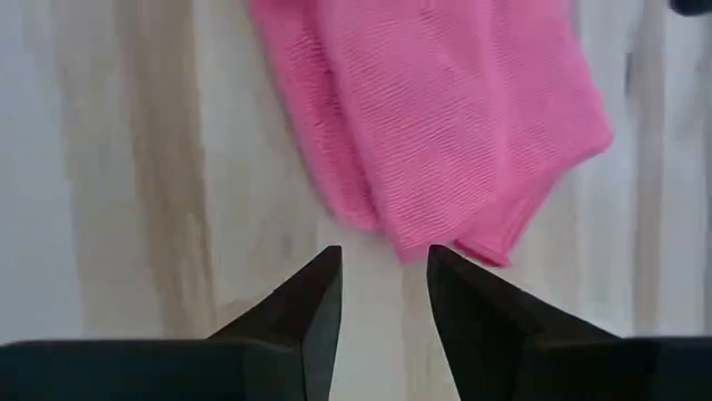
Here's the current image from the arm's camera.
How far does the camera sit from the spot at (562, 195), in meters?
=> 0.218 m
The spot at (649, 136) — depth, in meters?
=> 0.250 m
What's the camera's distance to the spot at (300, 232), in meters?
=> 0.155 m
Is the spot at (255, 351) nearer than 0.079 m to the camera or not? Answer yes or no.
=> yes
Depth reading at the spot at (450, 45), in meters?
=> 0.148 m
